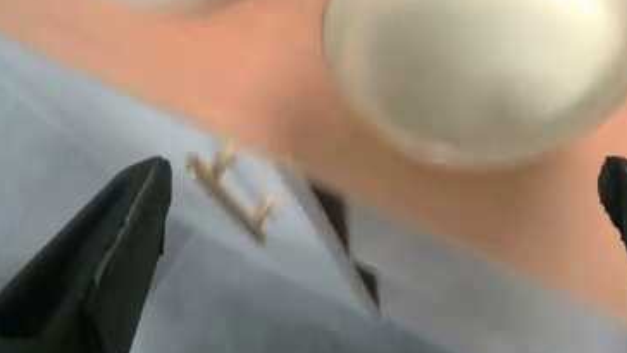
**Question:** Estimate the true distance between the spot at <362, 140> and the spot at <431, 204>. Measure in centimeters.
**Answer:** 4.6

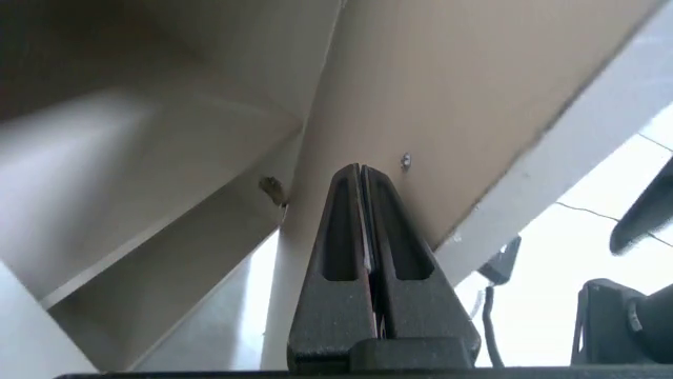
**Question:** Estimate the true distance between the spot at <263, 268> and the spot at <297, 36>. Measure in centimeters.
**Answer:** 54.3

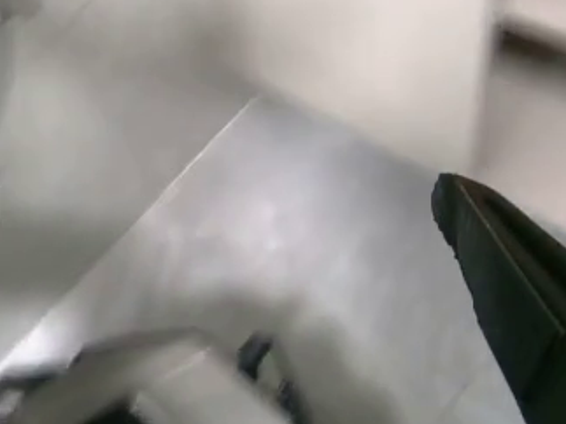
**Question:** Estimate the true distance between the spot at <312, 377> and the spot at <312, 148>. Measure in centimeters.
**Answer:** 35.4

